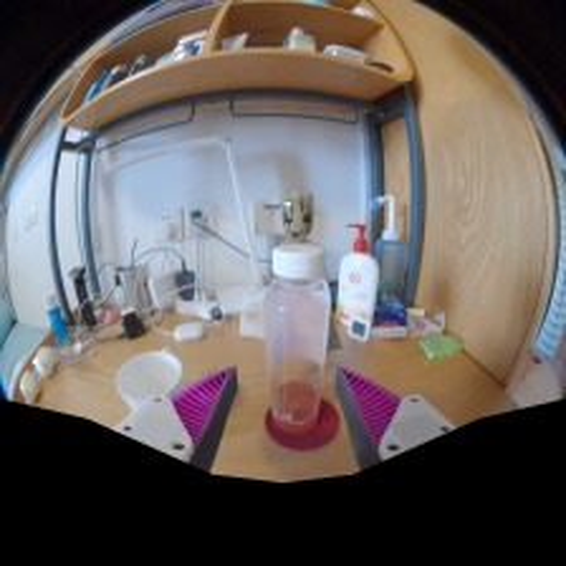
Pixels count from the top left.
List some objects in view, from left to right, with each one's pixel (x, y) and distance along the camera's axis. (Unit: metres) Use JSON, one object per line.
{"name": "black power adapter", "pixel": [132, 324], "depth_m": 0.361}
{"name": "white mug", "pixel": [147, 375], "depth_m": 0.197}
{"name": "black power adapter", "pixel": [185, 279], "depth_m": 0.455}
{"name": "white desk lamp", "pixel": [200, 307], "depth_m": 0.449}
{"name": "clear plastic bottle", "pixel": [296, 304], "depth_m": 0.149}
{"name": "red round coaster", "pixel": [327, 425], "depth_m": 0.207}
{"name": "white lotion pump bottle", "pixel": [357, 271], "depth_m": 0.369}
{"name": "white lotion pump bottle", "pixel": [390, 251], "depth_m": 0.427}
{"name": "clear plastic bottle", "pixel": [390, 253], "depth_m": 0.428}
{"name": "blue small box", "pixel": [390, 312], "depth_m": 0.398}
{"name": "green packet", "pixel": [433, 347], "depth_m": 0.297}

